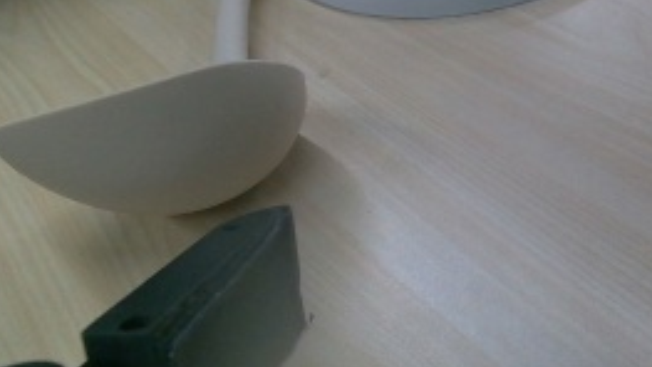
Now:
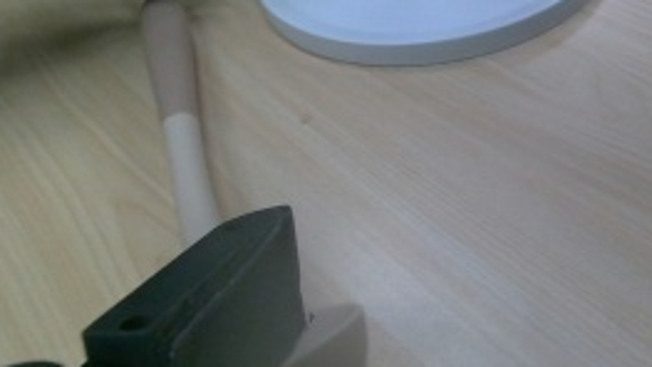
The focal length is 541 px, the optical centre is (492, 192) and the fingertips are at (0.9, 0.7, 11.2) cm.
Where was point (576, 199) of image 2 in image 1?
[621, 153]
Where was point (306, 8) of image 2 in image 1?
out of view
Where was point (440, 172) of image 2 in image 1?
[469, 125]
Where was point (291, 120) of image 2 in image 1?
[307, 74]
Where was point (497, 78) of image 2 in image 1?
[529, 28]
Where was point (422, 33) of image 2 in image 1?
out of view
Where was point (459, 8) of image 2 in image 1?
out of view
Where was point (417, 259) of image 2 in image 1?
[447, 216]
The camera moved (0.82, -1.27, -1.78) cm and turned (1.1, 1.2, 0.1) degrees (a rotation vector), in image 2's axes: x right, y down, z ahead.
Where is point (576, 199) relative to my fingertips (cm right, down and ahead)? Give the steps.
In image 1: (621, 153)
Lens distortion: small
Without the rotation = (621, 153) rotated by (-1.1, -1.2, -0.1) degrees = (609, 163)
Shift in y = 163 − 199 = -36 px
Pixels from centre = 163 − 192 = -29 px
Depth = (focal length × move down − pixels from centre × move ahead) / shift = (541 × (-1.27) − (-29) × (-1.78)) / (-36) = (-687.07 − 51.62) / (-36) = -738.69 / (-36) = 20.5 cm
Right of the camera = (x − centre x) × depth / focal length = (576 − 492) × 20.5 / 541 = 3.2 cm
Down from the camera = (y − centre y) × depth / focal length = (199 − 192) × 20.5 / 541 = 0.3 cm
From the fingertips = (right, down, depth) − fingertips = (3.2, 0.3, 20.5) − (0.9, 0.7, 11.2) = (2.3, -0.4, 9.3) cm
Would the fingertips close on that exact spot? no
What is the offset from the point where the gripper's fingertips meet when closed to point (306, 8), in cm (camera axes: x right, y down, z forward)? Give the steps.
In image 1: out of view, so can't triangulate
Depth ≈ 27.9 cm
Right of the camera ≈ -9.7 cm
Down from the camera ≈ -9.6 cm
From the fingertips = (right, down, depth) − fingertips = (-9.7, -9.6, 27.9) − (0.9, 0.7, 11.2) = (-10.6, -10.3, 16.7) cm
Would the fingertips close on that exact spot? no
